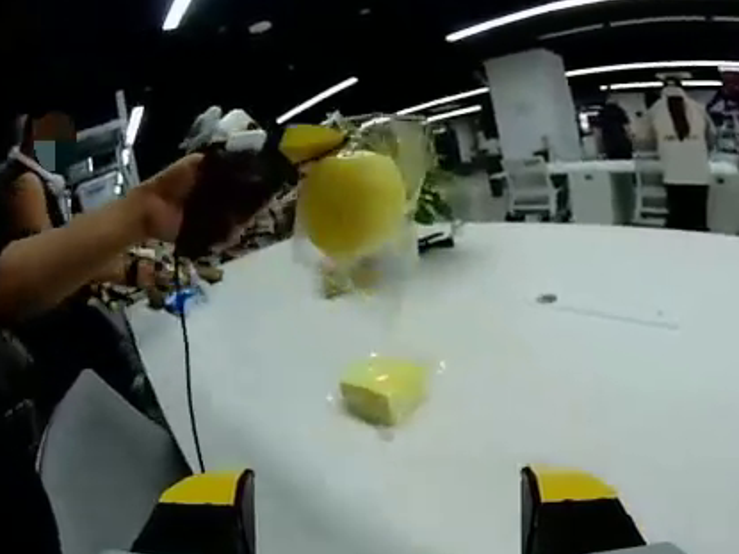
Operator: Could you tell me whether the yellow block would fit into a gap 7 centimeters wide?
(A) Yes
(B) No
Robot: B
